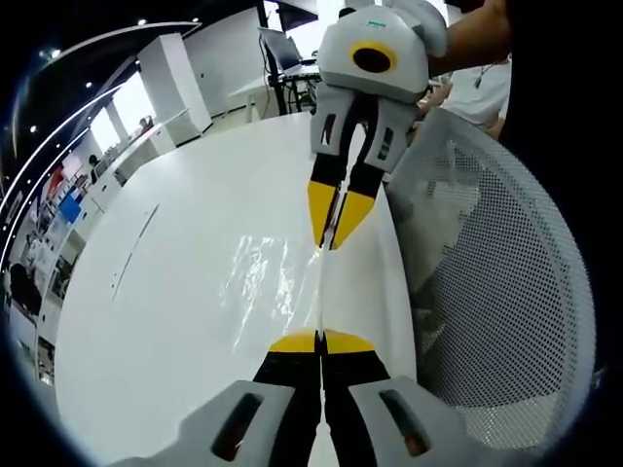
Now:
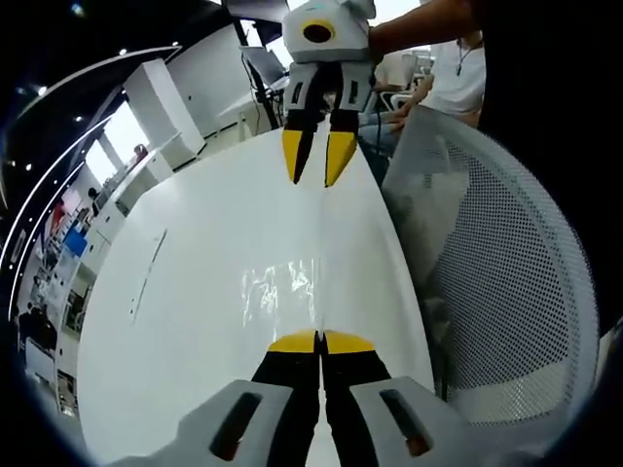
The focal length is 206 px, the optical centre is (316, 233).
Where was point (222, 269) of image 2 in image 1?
[212, 250]
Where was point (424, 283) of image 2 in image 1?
[419, 290]
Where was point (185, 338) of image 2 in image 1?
[166, 317]
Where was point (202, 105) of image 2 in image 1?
[214, 84]
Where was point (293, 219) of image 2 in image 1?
[291, 206]
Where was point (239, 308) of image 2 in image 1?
[225, 293]
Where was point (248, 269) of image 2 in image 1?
[238, 253]
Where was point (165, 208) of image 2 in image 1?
[163, 182]
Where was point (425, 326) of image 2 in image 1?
[415, 334]
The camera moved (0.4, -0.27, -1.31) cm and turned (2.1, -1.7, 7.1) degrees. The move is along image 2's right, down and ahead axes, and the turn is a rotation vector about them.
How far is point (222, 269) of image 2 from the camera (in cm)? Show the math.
Match in image 1: (212, 250)
Lens distortion: too large to triangulate
Depth ≈ 34.0 cm
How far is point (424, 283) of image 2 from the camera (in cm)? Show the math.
Match in image 1: (419, 290)
Lens distortion: too large to triangulate
Depth ≈ 24.4 cm
